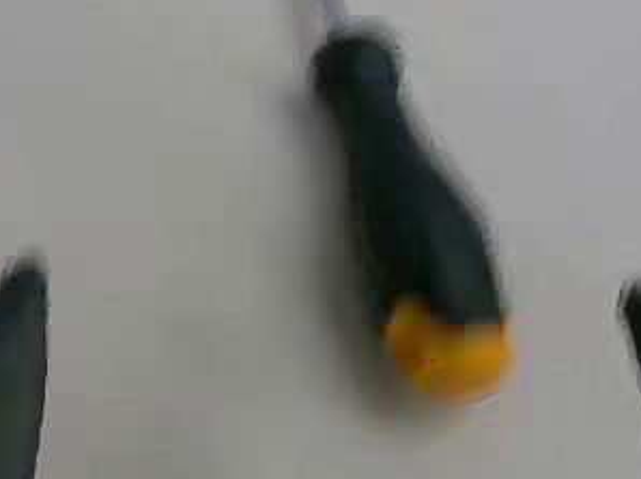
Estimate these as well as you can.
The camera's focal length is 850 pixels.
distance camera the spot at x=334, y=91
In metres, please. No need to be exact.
Depth: 0.19 metres.
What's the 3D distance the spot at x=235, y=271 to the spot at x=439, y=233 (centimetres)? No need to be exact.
Close to 4 centimetres.
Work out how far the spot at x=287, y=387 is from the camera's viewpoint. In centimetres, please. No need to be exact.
Depth: 15 centimetres.
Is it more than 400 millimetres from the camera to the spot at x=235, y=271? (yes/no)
No
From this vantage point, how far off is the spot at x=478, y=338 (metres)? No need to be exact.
0.15 metres.
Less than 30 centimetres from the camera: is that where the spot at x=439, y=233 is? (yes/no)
Yes
